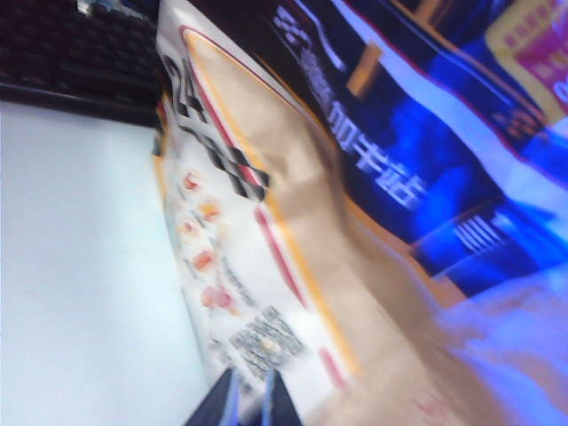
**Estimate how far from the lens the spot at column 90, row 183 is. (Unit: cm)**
The camera is 30.1 cm from the spot at column 90, row 183.

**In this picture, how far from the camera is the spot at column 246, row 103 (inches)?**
I'd estimate 9.8 in.

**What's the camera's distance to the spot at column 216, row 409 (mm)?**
Maybe 80 mm.

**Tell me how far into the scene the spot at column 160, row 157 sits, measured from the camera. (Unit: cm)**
It's 34.8 cm away.

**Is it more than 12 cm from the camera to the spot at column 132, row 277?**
yes

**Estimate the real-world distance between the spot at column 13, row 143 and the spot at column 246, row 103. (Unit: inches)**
They're about 6.8 in apart.

